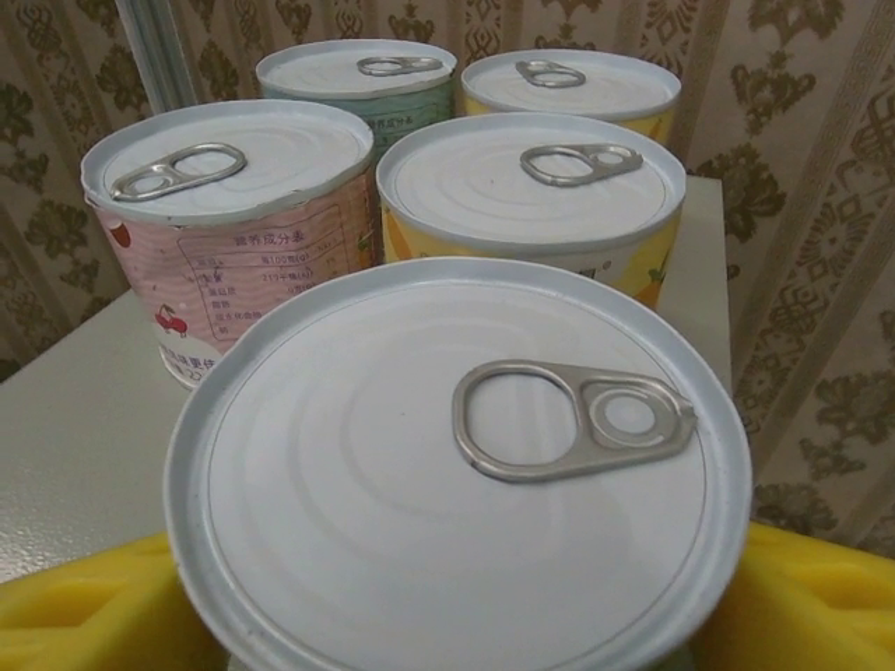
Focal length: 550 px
Pushing the blue can located at x=393, y=83 away from the yellow can located at x=629, y=91: left or right, camera view?
(A) right
(B) left
Answer: B
In a frame centered on the yellow can located at x=629, y=91 with image x pointing right, is the x coordinate of the blue can located at x=393, y=83 negative or positive?
(A) positive
(B) negative
Answer: B
